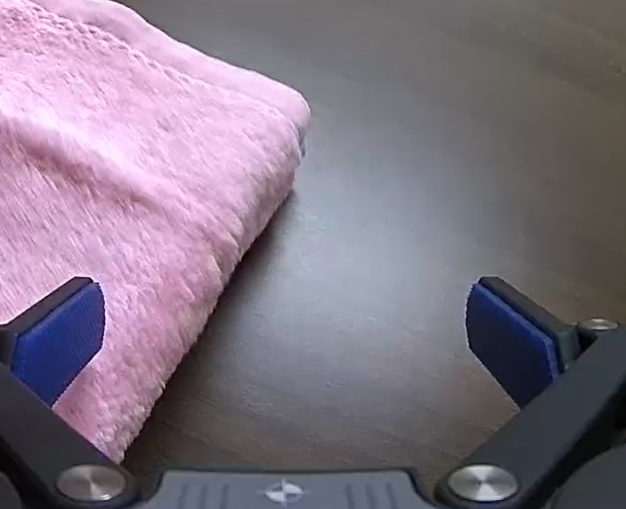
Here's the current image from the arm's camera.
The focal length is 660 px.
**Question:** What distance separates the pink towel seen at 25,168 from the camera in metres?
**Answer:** About 0.190m.

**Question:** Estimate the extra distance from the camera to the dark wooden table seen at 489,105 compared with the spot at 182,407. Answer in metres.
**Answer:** About 0.147m.

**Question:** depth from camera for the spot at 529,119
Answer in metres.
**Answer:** About 0.360m.

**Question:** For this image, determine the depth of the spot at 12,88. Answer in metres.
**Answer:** About 0.201m.

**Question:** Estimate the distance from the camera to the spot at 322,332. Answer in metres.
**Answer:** About 0.244m.

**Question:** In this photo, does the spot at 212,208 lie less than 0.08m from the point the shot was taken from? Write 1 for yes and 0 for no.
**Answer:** 0

